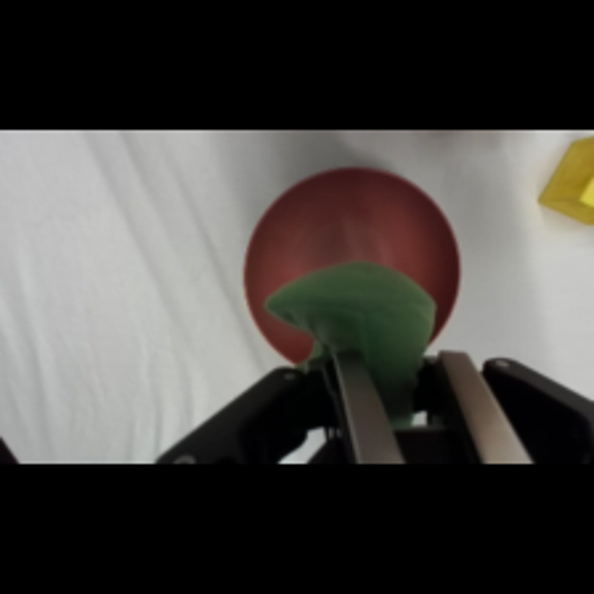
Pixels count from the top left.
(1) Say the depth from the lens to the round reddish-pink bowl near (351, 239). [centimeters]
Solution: 30.4cm
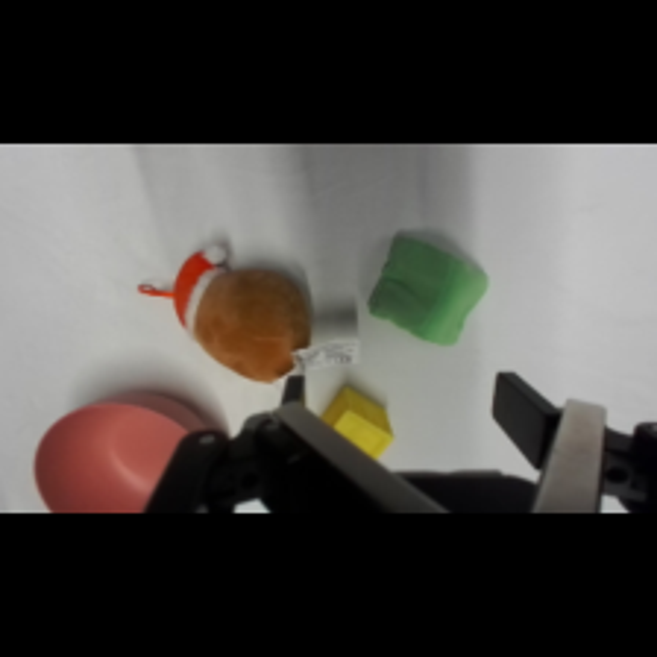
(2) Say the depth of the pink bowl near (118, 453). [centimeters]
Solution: 39.1cm
